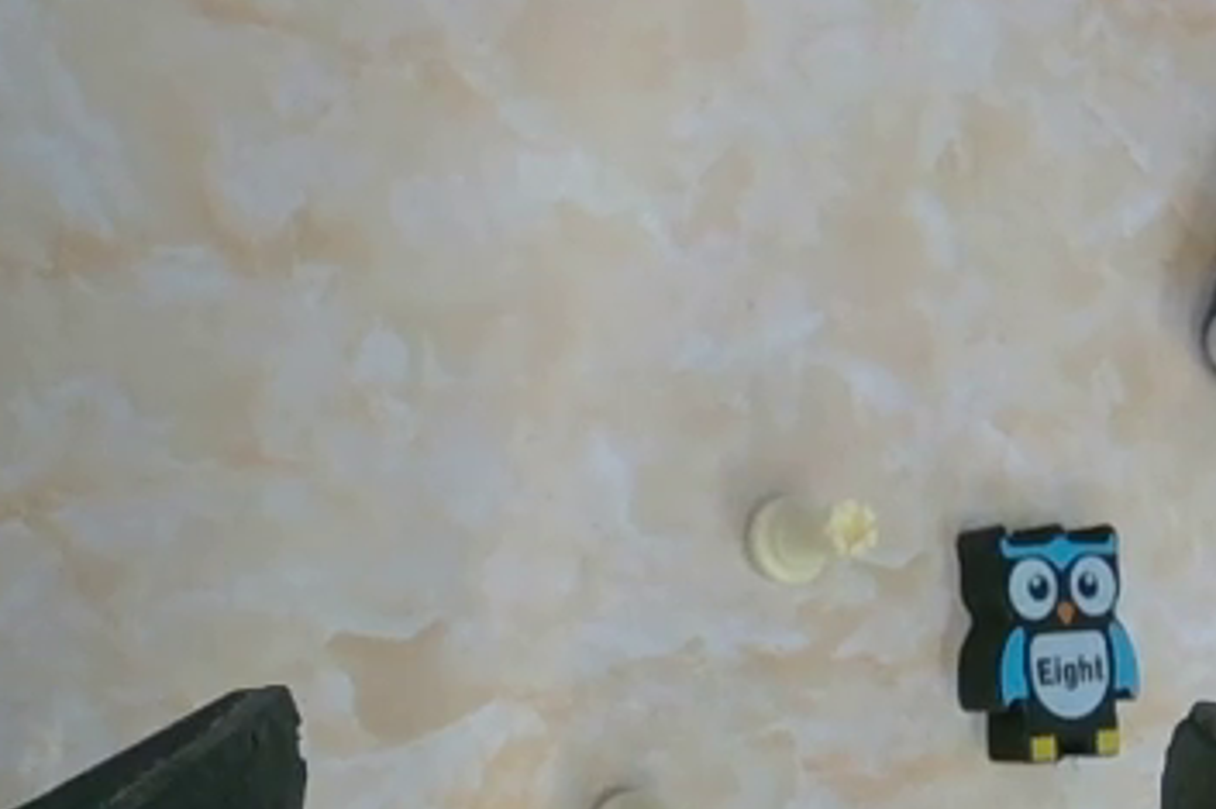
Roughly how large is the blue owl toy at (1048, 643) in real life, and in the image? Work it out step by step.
True size ~ 6.8 cm
Opposite edges: (1048, 528), (1048, 762)
Apparent size = 762 - 528 = 234 px
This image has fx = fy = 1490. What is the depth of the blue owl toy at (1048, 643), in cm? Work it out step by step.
Distance from the camera = focal length * true size / apparent size = 1490 * 6.8 / 234 = 43.3 cm
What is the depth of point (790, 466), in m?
0.423
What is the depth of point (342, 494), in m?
0.362
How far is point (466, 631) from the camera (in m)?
0.373
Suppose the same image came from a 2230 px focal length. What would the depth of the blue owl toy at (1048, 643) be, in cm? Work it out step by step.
Distance from the camera = focal length * true size / apparent size = 2230 * 6.8 / 234 = 64.8 cm
